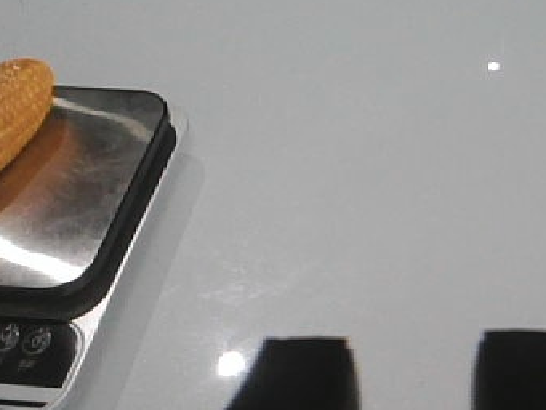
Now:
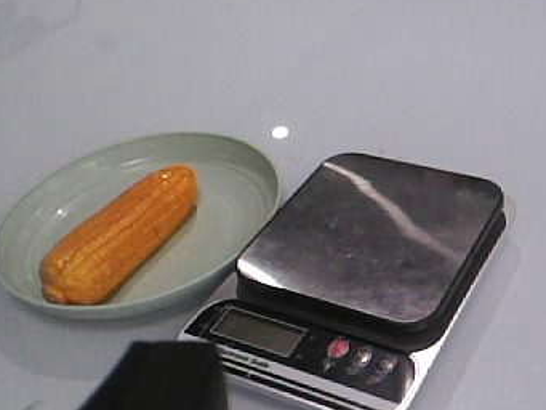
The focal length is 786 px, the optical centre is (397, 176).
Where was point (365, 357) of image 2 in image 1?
[11, 339]
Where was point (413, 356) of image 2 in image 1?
[74, 323]
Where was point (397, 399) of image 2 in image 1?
[58, 382]
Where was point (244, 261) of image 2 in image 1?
out of view
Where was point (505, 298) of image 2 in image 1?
[188, 225]
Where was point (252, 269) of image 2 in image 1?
out of view
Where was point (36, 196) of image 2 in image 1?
out of view
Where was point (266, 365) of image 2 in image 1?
out of view
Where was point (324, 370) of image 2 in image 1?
out of view
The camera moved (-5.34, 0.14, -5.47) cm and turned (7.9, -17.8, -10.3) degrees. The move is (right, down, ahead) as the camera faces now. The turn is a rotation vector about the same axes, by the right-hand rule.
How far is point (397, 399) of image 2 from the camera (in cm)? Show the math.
In image 1: (58, 382)
Lens distortion: small
Corrected for the turn = (58, 382) rotated by (-7.9, 17.8, 10.3) degrees = (274, 439)
Disparity in x = 274 − 397 = -123 px
Pixels from centre = 274 − 397 = -123 px
Depth = (focal length × move right − pixels from centre × move ahead) / disparity = (786 × (-5.34) − (-123) × (-5.47)) / (-123) = (-4197.24 − 672.81) / (-123) = -4870.05 / (-123) = 39.6 cm
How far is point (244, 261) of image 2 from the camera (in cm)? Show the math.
In image 1: out of view, so can't triangulate
Estimated depth ≈ 48.0 cm
